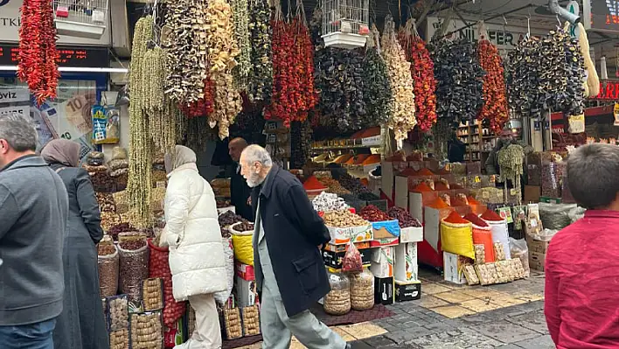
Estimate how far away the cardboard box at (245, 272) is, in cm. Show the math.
Edges: (235, 271), (254, 271)
Real span ≈ 18.1 cm
Span in the image = 254 - 235 = 19 px
Focal length ≈ 490 px
Depth = focal length · real span / span in the image = 490 · 18.1 / 19 = 466.8 cm
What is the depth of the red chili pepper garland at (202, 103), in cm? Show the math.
Edges: (214, 81), (185, 115)
Real span ≈ 35.6 cm
Span in the image = √((214 - 185)² + (115 - 81)²) = 45 px
Depth = focal length · real span / span in the image = 490 · 35.6 / 45 = 387.6 cm
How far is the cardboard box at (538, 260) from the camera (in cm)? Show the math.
Edges: (537, 251), (537, 271)
Real span ≈ 27.0 cm
Span in the image = 271 - 251 = 20 px
Depth = focal length · real span / span in the image = 490 · 27.0 / 20 = 661.5 cm
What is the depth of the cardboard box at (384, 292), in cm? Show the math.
Edges: (384, 277), (384, 305)
Real span ≈ 30.1 cm
Span in the image = 305 - 277 = 28 px
Depth = focal length · real span / span in the image = 490 · 30.1 / 28 = 526.8 cm
